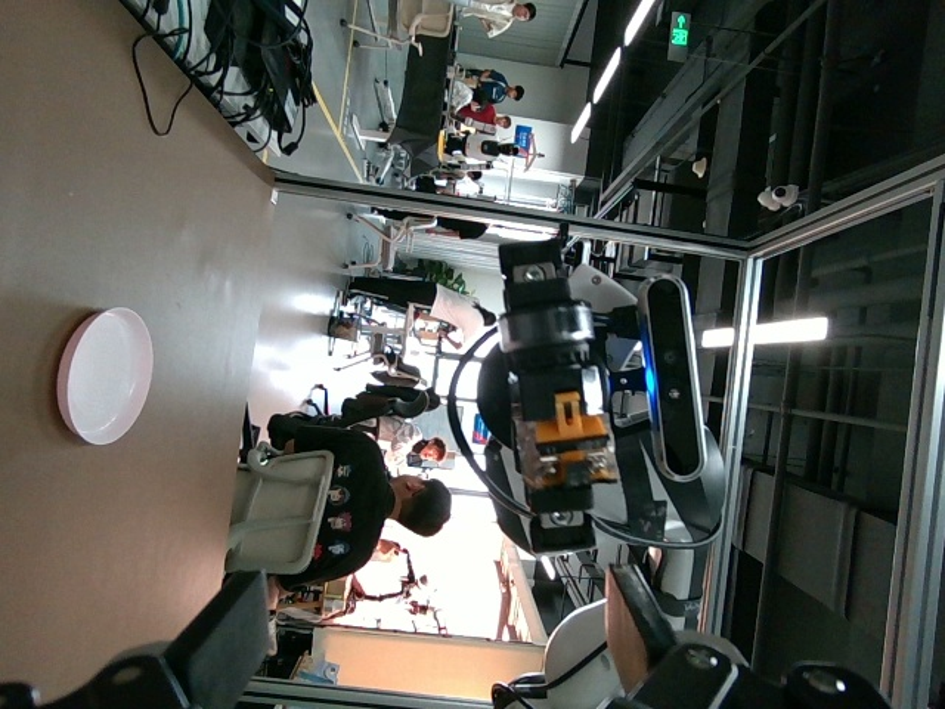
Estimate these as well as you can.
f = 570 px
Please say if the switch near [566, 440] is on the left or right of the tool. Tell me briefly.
With respect to the fingers, the switch near [566, 440] is located on the right.

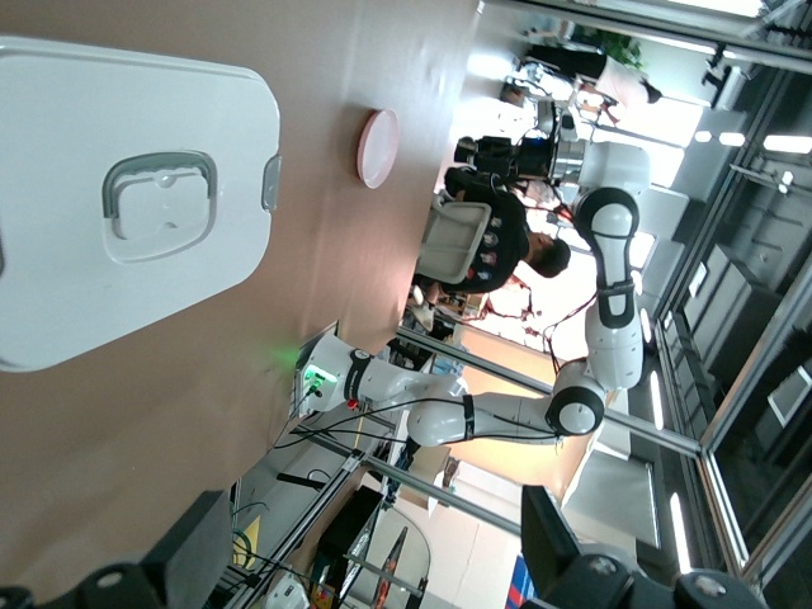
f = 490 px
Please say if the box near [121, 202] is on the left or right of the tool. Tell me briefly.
With respect to the fingers, the box near [121, 202] is located on the left.

